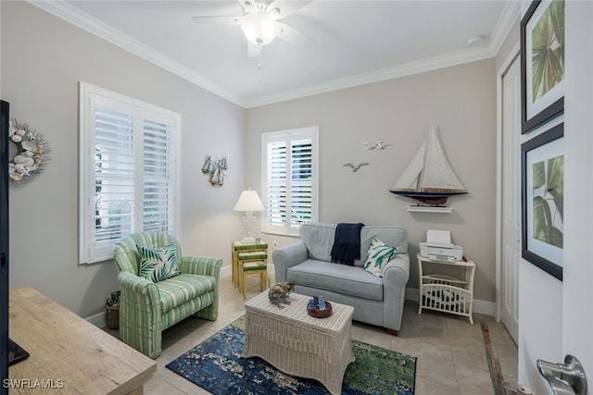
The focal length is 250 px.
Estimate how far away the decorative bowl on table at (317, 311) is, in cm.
175.9
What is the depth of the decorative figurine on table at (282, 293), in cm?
199.7
